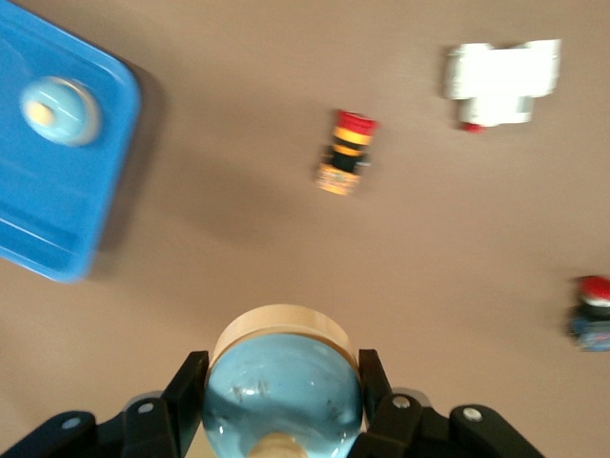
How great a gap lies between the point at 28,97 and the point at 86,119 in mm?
49

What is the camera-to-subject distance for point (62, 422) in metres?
0.10

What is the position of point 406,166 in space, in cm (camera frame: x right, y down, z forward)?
(10.2, -6.6, 38.0)

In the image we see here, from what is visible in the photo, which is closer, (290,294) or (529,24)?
(529,24)

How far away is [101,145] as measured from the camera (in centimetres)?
39.6

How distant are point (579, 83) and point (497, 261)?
0.619 ft

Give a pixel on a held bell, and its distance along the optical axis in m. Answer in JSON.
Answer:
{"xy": [282, 400], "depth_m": 0.115}

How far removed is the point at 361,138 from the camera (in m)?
0.35

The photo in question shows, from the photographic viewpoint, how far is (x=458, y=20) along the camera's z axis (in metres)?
0.33

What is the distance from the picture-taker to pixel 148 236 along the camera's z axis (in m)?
0.43

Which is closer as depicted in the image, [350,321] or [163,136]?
[163,136]

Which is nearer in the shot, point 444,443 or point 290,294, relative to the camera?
point 444,443

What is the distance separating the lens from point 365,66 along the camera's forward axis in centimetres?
35.1

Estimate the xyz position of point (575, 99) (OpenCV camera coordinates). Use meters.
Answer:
(0.254, -0.124, 0.346)

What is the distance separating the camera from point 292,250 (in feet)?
1.38

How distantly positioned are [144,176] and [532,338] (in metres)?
0.49

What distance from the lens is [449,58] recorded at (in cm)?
34.2

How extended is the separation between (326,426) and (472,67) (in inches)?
12.34
